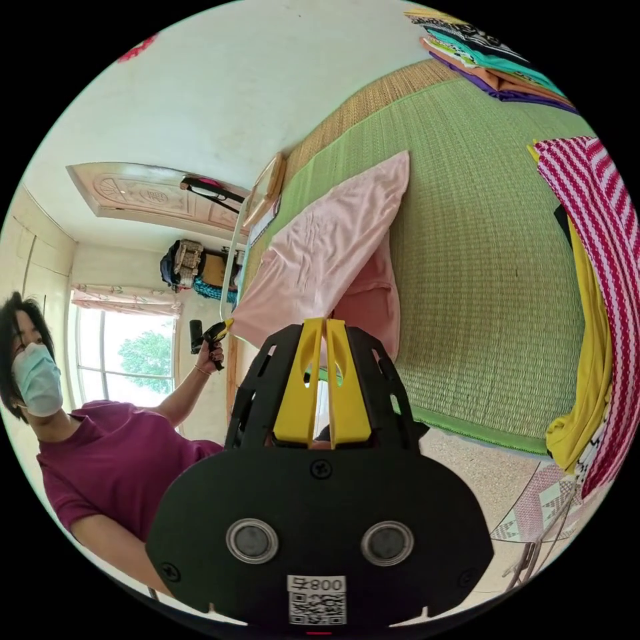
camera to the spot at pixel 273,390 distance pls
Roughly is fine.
About 73 mm from the camera.
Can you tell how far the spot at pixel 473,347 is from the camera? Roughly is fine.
201 mm from the camera.
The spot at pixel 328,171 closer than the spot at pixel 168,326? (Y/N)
Y.
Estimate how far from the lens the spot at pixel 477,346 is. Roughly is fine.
I'd say 198 mm.
